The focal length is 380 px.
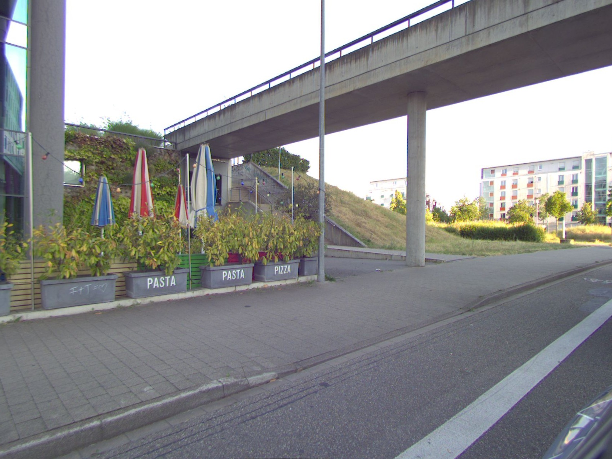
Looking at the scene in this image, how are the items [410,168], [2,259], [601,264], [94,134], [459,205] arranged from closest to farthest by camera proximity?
[2,259] < [410,168] < [601,264] < [94,134] < [459,205]

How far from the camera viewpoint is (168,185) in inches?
814

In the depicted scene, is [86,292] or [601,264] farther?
[601,264]

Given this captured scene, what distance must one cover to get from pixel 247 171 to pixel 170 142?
6556 millimetres

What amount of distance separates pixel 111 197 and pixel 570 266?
19411mm

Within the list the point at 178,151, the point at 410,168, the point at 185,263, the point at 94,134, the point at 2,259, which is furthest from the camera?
the point at 178,151

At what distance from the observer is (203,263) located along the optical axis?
299 inches

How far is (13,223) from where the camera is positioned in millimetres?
5348

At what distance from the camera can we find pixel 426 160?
1256cm

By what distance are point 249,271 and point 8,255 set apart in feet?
13.4

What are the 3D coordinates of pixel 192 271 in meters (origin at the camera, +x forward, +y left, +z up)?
(7.41, 2.26, -0.79)

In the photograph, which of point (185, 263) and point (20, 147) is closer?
point (20, 147)

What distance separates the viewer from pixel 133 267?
261 inches

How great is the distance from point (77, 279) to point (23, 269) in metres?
0.82

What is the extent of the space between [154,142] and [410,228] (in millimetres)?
17134

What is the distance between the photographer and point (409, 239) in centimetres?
1270

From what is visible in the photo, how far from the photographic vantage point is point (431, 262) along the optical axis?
1317 centimetres

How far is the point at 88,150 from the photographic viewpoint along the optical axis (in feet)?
58.2

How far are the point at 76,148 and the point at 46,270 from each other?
1458 cm

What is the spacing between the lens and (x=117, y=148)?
733 inches

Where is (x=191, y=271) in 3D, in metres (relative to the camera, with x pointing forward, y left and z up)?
(7.12, 2.18, -0.77)

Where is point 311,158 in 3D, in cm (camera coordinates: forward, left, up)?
(3220, -40, 576)

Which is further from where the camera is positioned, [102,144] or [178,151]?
[178,151]
